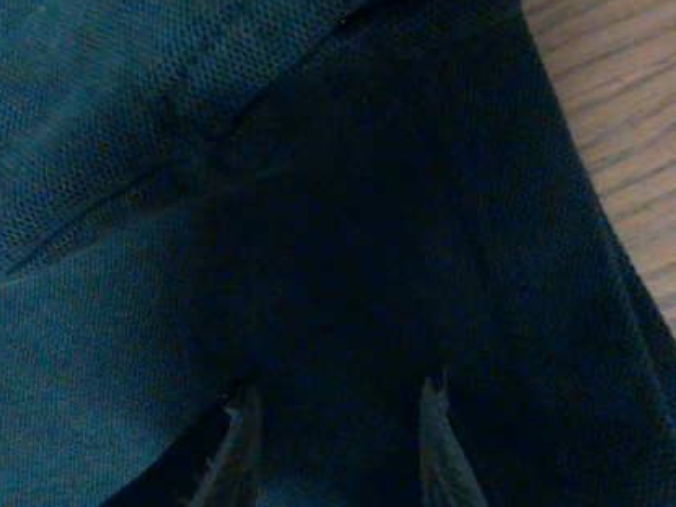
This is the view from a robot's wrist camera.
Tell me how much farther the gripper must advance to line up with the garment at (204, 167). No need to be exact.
2 cm
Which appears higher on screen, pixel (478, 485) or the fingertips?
the fingertips
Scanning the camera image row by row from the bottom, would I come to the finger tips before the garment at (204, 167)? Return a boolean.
true
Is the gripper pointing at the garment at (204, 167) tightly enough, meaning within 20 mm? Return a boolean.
false
